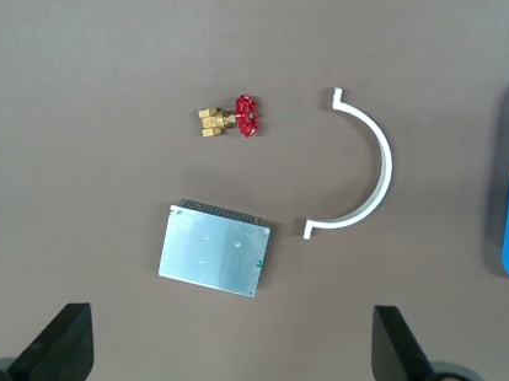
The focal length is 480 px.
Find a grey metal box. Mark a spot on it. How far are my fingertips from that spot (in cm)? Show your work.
Where the fingertips would meet: pixel (232, 331), depth ≈ 16.4 cm
Grey metal box: pixel (215, 245), depth ≈ 61.0 cm
Forward = object depth − fingertip depth = 61.0 − 16.4 = 44.6 cm
Right of the fingertips ≈ -4.9 cm
Down from the fingertips ≈ 5.8 cm
Distance = √(forward² + right² + down²) = √(44.6² + (-4.9)² + 5.8²) = 45.2 cm
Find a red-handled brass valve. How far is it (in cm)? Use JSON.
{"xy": [215, 118], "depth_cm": 59.6}
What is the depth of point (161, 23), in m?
0.603
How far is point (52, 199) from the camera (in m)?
0.650
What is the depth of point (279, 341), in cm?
66.9
